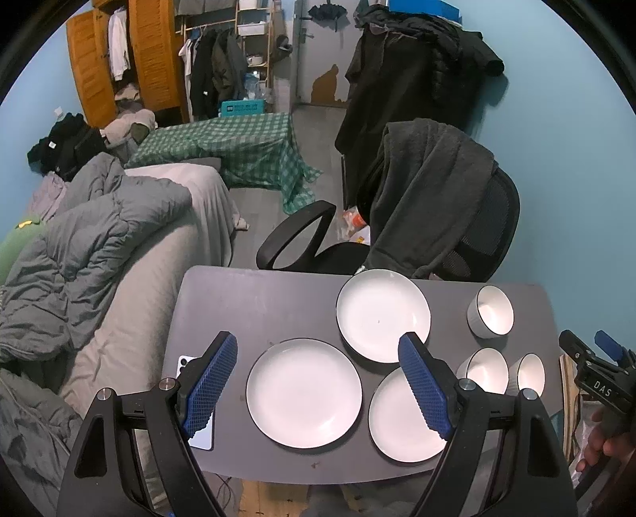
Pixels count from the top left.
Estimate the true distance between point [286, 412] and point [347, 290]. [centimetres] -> 22.4 centimetres
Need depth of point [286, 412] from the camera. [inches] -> 12.7 inches
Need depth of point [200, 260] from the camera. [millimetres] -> 925 millimetres
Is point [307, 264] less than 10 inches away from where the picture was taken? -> no
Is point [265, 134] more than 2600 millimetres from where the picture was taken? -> no
